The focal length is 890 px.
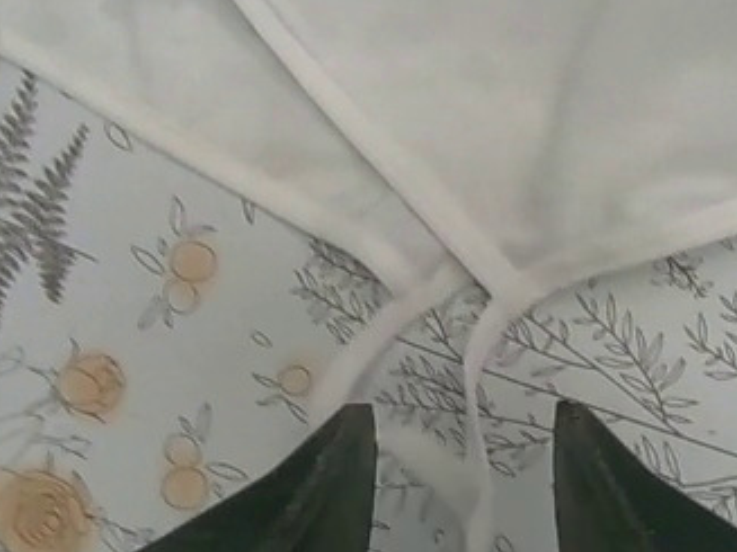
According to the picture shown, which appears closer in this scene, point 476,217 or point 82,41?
point 476,217

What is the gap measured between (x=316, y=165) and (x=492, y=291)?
2.29 inches

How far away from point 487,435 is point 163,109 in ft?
0.41

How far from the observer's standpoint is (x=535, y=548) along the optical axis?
220 mm

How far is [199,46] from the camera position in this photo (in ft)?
0.83

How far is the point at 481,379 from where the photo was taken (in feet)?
0.74

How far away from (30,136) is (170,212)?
0.156ft

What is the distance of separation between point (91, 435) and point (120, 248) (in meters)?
0.05

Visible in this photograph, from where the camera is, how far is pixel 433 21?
0.24 metres

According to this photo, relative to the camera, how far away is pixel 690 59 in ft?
0.72

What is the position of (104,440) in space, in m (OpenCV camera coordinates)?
(-0.071, 0.045, 0.249)

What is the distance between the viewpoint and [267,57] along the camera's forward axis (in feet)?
0.81

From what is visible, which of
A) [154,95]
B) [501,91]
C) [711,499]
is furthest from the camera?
[154,95]

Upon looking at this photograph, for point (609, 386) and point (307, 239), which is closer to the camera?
point (609, 386)

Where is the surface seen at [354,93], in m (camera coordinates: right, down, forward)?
(-0.003, -0.049, 0.240)

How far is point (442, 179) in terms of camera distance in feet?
0.77

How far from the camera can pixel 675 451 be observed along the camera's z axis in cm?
21.4

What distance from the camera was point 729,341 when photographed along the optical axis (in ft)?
0.70

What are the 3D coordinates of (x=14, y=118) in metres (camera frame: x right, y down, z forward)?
(-0.099, -0.044, 0.263)

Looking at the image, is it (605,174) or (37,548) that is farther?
(37,548)

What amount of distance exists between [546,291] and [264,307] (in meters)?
0.07

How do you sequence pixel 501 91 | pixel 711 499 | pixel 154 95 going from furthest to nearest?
pixel 154 95 → pixel 501 91 → pixel 711 499

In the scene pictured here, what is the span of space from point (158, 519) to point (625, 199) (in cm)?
15.0
